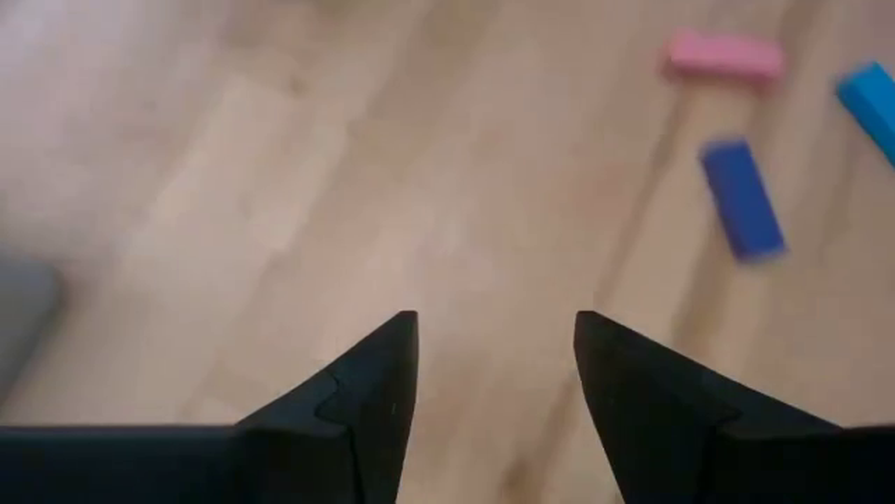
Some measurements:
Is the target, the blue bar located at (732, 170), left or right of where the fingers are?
right

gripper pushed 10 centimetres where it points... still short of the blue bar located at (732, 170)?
yep

